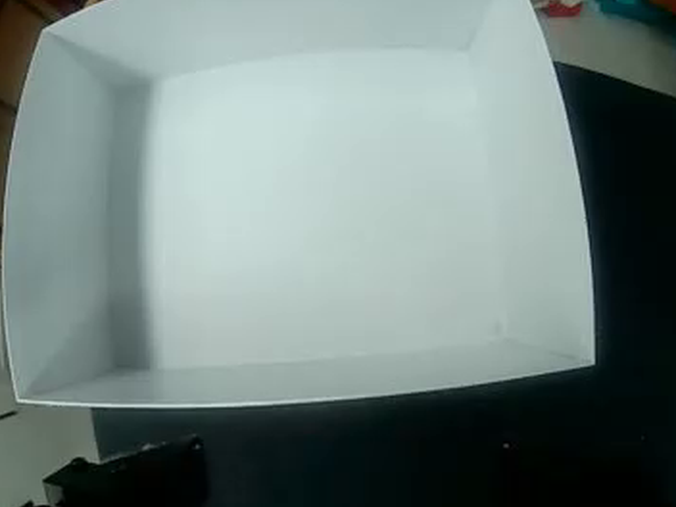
Report the point-to-point distance between the white box at [296, 173] and the spot at [348, 10]. Give it in centimetres.
The straight-line distance between the white box at [296, 173] and the spot at [348, 10] is 15.3 centimetres.
Along the viewing direction, how far away is the white box at [296, 173]? Give it in centimetres.
Looking through the camera, the white box at [296, 173] is about 35.3 centimetres away.
Who's closer to the camera, the spot at [348, 10] or the spot at [673, 187]?
Between the spot at [348, 10] and the spot at [673, 187], the one closer to the camera is the spot at [348, 10].
I want to know how far the spot at [438, 48] is from the camera. Give it in centimetres.
The camera depth at the spot at [438, 48] is 36.4 centimetres.
What's nearer the camera in this picture, the spot at [586, 346] or the spot at [315, 333]?
Of the spot at [586, 346] and the spot at [315, 333], the one in front from the camera's view is the spot at [586, 346].
Compute the depth of the spot at [386, 262] in camera coordinates. Give it in centimetres.
The spot at [386, 262] is at a depth of 34.3 centimetres.
How far into the scene is the spot at [244, 281], counting from the camera? Give it in centimetres.
The z-distance from the camera to the spot at [244, 281] is 34.4 centimetres.
Calculate the distance from the spot at [673, 187] to the spot at [386, 262]. Give it in centimetres.
The Euclidean distance from the spot at [673, 187] to the spot at [386, 262] measures 35.6 centimetres.
